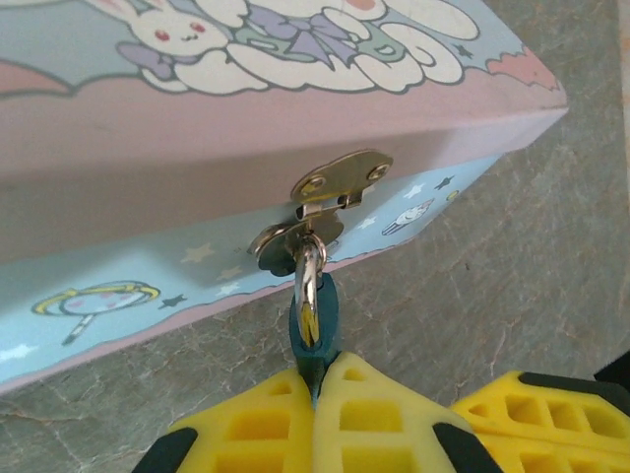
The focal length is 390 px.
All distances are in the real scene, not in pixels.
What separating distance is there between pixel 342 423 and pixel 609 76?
1.863 feet

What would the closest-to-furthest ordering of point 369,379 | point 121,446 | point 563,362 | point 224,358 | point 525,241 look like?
point 369,379, point 121,446, point 224,358, point 525,241, point 563,362

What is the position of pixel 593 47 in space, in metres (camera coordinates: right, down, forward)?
(0.316, -0.211, 0.428)

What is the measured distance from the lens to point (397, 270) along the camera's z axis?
0.25 m

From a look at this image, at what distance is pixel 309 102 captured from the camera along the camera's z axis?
58mm

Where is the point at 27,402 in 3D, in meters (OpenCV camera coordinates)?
(-0.105, 0.061, 0.142)

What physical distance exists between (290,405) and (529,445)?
0.09 m

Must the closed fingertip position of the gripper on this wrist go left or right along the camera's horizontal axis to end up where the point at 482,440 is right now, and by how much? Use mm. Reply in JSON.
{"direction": "right", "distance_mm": 51}

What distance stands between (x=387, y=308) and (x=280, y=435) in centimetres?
18.3

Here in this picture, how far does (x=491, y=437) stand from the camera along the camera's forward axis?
0.386 feet

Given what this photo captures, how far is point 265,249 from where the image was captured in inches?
3.23

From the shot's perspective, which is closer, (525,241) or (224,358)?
(224,358)

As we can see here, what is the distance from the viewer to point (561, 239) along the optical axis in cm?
38.5

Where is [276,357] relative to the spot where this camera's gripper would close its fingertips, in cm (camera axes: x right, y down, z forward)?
(-1.9, 2.8, 10.8)

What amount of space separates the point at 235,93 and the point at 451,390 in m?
0.29

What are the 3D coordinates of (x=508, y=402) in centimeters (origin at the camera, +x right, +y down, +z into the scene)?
(6.8, 5.6, 13.1)

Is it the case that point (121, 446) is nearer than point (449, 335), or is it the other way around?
point (121, 446)

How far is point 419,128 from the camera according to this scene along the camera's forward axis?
6.7cm

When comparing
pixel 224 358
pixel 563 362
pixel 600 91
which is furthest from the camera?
pixel 600 91

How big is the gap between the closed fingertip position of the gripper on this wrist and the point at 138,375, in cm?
10.5

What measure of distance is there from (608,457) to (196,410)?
155mm

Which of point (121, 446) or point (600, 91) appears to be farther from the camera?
point (600, 91)

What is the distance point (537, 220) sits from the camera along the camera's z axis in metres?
0.36

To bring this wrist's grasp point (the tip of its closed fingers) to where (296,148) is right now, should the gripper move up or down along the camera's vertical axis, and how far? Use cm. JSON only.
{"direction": "up", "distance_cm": 4.7}

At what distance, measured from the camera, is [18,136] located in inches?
1.58

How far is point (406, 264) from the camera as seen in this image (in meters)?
0.26
